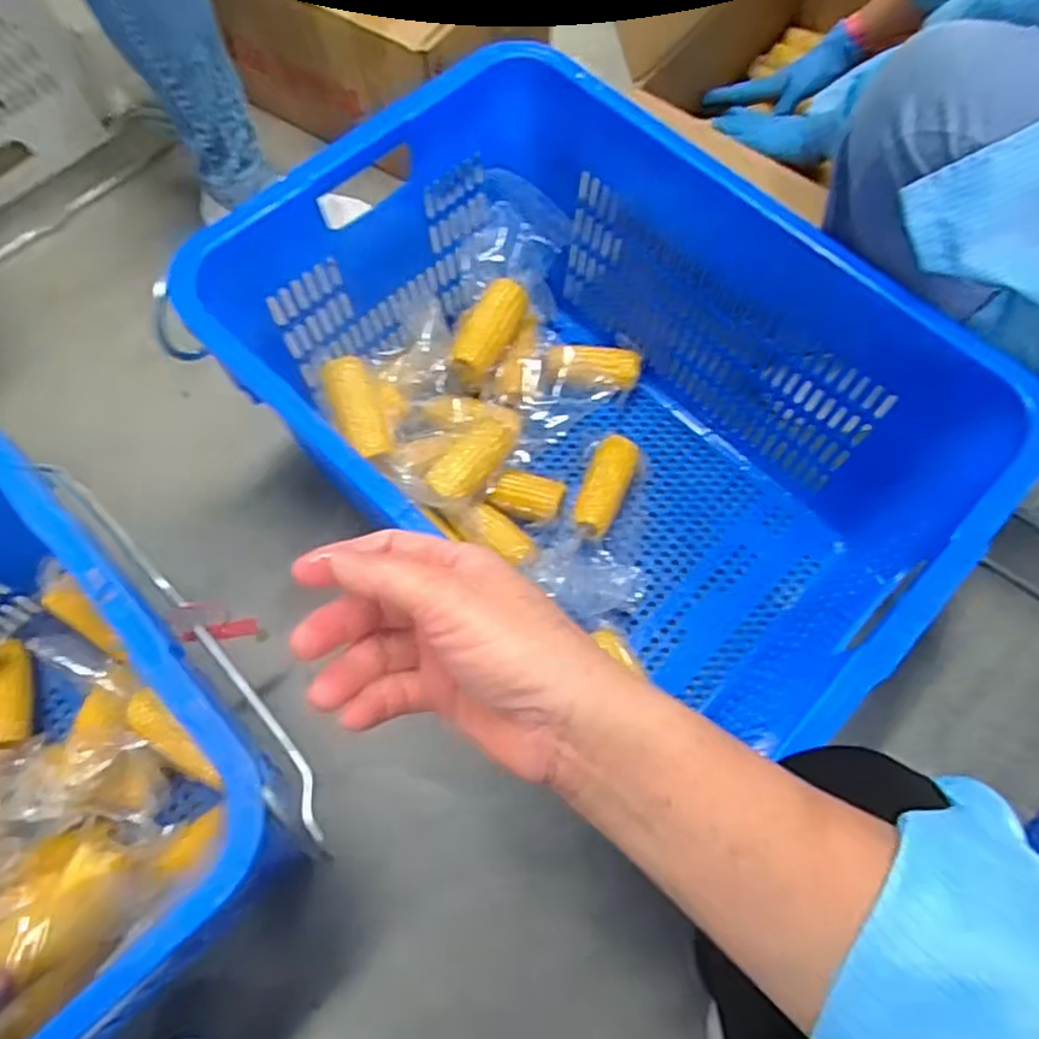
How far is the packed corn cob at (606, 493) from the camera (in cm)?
82.5
